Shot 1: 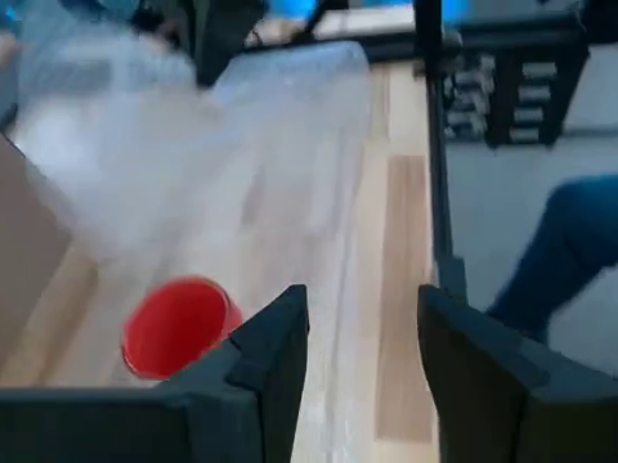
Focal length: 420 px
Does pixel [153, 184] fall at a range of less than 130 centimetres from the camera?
yes

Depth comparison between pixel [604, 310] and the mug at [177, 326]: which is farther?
pixel [604, 310]

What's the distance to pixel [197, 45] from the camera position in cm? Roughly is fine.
30

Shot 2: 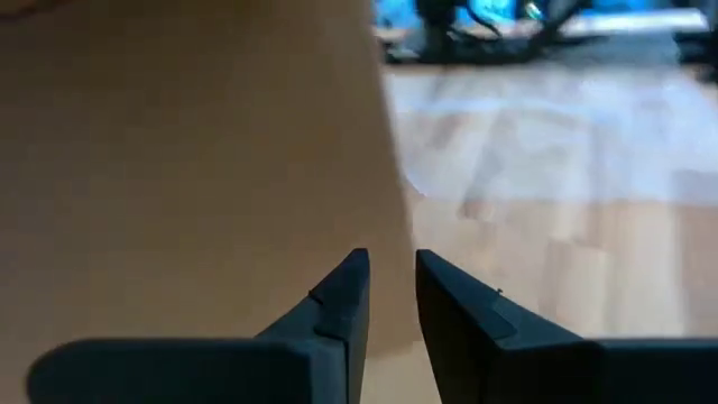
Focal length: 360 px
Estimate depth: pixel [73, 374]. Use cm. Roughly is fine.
3

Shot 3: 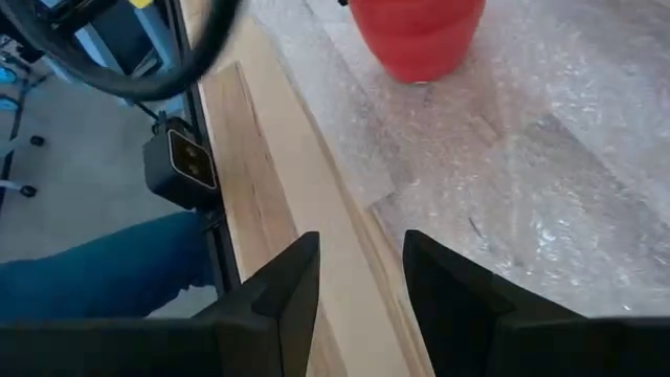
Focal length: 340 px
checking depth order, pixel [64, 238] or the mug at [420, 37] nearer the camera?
mug at [420, 37]

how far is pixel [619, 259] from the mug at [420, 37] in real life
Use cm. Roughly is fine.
16

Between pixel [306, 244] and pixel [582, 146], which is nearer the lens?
pixel [306, 244]

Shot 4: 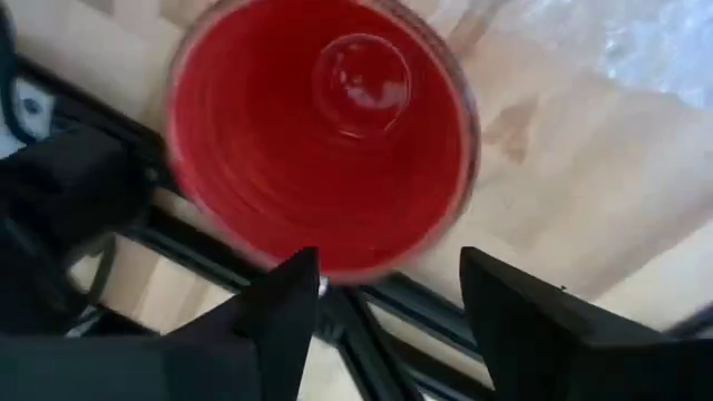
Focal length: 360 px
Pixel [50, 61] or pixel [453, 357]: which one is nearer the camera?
pixel [50, 61]

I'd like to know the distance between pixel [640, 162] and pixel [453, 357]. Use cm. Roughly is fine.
17

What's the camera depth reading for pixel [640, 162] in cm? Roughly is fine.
19

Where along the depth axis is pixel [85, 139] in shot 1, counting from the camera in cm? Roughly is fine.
68

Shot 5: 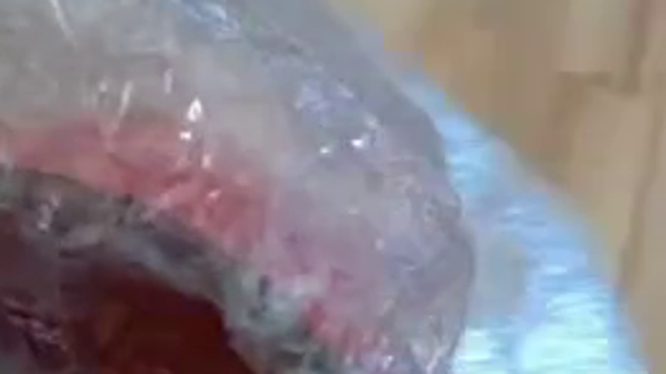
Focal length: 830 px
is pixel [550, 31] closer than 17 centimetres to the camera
no

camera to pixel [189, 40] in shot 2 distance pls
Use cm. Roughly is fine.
12

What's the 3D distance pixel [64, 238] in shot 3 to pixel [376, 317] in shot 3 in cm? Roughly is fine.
199

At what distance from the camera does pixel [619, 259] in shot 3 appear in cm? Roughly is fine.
16

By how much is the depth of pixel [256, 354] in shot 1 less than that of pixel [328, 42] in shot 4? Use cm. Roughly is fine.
11

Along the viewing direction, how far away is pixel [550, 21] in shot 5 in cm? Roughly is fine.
37

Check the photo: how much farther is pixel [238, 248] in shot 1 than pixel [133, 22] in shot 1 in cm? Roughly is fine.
12

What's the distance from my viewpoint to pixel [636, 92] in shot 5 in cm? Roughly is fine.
37

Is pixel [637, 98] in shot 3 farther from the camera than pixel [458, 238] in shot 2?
no

